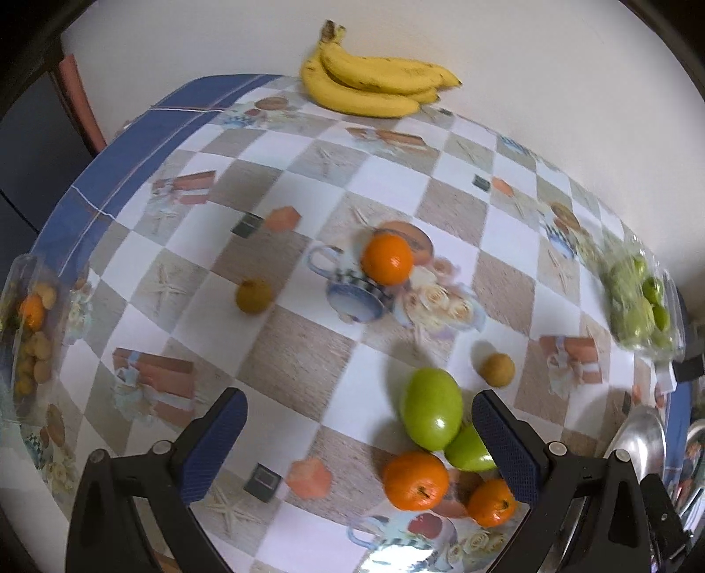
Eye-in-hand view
What's the straight distance from the checked tablecloth at pixel (309, 361) over to the spot at pixel (291, 440)? Use cm. Format: JSON -> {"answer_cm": 5.5}
From where this photo was taken, how far away is the spot at pixel (448, 425)? Use cm. Format: JSON -> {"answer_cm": 14.1}
Does the spot at pixel (455, 184) lie beyond 30 cm of the camera? Format: JSON -> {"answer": false}
Relative to the camera, is the spot at pixel (434, 496) farther off than the spot at pixel (309, 235)? Format: JSON -> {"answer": false}
Camera-to-checked tablecloth at pixel (309, 361) range? Use cm. Format: JSON -> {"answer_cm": 17.8}
What's the depth of the spot at pixel (539, 349) in this frame? Use cm. Format: JSON -> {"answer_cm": 19.3}
How far is the spot at pixel (434, 496) to the spot at pixel (448, 425)? Use cm. Format: JSON -> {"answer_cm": 4.4}
How far is the spot at pixel (291, 440) from me, looking through this camera? Use cm. Format: JSON -> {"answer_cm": 15.9}
